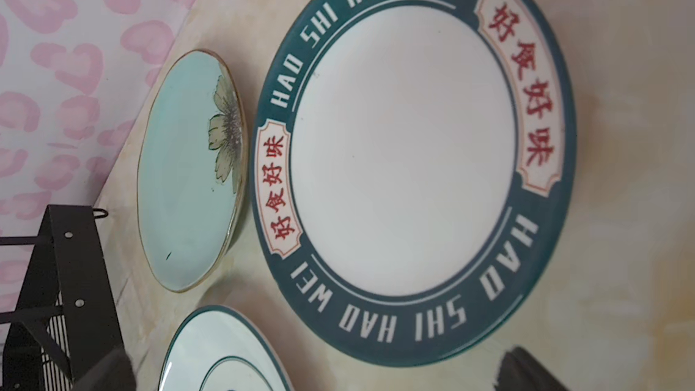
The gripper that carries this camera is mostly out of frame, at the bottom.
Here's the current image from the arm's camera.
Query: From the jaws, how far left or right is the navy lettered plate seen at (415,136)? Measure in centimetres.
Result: 5.7 centimetres to the right
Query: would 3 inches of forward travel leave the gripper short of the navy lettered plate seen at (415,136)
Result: yes
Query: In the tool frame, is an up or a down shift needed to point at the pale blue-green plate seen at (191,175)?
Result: down
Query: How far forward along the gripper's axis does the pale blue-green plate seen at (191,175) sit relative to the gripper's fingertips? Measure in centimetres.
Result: 27.7 centimetres
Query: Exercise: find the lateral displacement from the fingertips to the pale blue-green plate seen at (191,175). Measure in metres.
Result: 0.119 metres to the left
